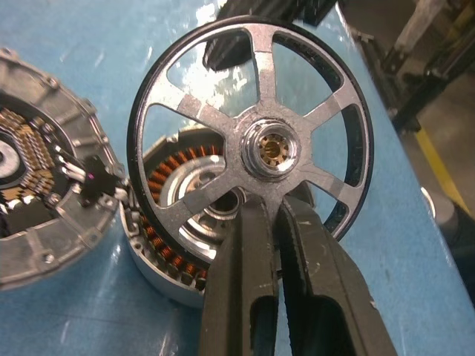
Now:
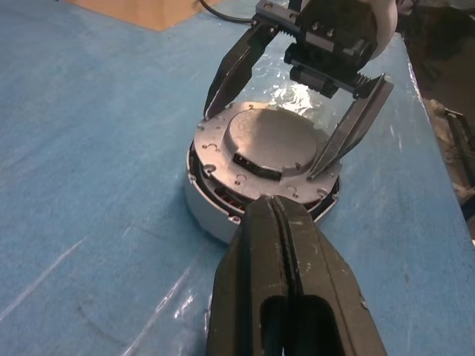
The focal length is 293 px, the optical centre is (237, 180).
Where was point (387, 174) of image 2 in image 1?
[344, 150]
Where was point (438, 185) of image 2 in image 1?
[391, 151]
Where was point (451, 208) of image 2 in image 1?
[407, 175]
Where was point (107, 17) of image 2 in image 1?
out of view
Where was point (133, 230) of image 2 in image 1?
[75, 322]
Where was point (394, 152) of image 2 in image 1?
hidden
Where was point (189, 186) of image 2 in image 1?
[137, 255]
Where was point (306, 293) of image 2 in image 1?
on the gripper
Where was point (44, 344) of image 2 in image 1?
out of view
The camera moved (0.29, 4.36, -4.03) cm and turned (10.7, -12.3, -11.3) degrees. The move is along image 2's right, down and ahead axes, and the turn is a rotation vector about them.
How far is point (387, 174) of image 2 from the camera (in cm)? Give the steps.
Same point in image 1: (344, 150)
Lens distortion: small
Corrected for the turn = (344, 150) rotated by (-10.7, 12.3, 11.3) degrees = (422, 235)
Parallax in y = 235 - 174 = 61 px
Pixels from centre = 235 - 180 = 55 px
Depth = (focal length · move down - pixels from centre · move ahead) / parallax = (293 · 4.36 - 55 · (-4.03)) / 61 = (1277.48 - (-221.65)) / 61 = 1499.13 / 61 = 24.6 cm
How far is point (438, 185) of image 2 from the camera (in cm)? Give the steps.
Same point in image 1: (391, 151)
Lens distortion: small
Corrected for the turn = (391, 151) rotated by (-10.7, 12.3, 11.3) degrees = (482, 248)
Parallax in y = 248 - 185 = 63 px
Pixels from centre = 248 - 180 = 68 px
Depth = (focal length · move down - pixels from centre · move ahead) / parallax = (293 · 4.36 - 68 · (-4.03)) / 63 = (1277.48 - (-274.04)) / 63 = 1551.52 / 63 = 24.6 cm
